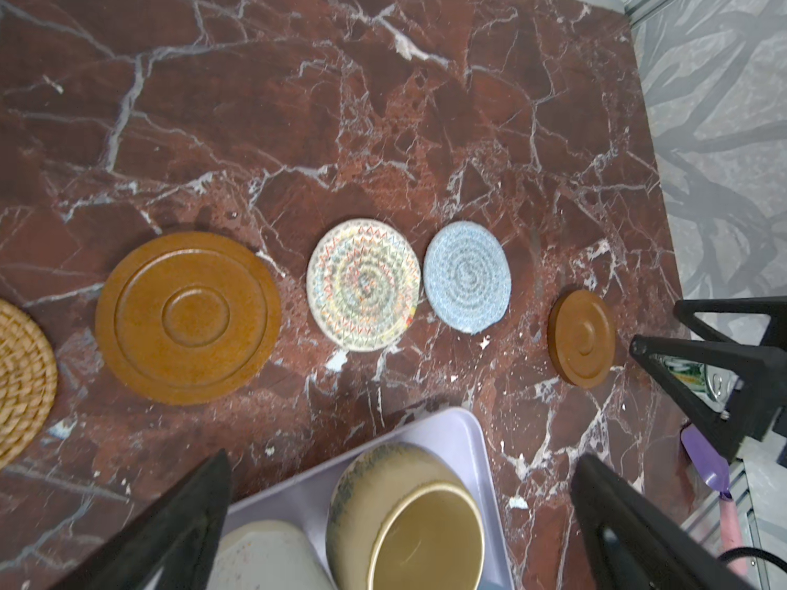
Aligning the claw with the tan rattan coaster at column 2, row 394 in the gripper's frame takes 22.4 centimetres to the left and 5.8 centimetres down.
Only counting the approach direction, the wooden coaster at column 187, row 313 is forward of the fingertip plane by 14.3 centimetres.
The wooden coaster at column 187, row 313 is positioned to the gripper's left.
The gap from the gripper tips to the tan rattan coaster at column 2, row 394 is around 24.7 centimetres.
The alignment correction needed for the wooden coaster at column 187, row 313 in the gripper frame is 14.6 centimetres to the left and 4.4 centimetres down.
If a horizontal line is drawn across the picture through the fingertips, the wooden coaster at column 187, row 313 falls above it.
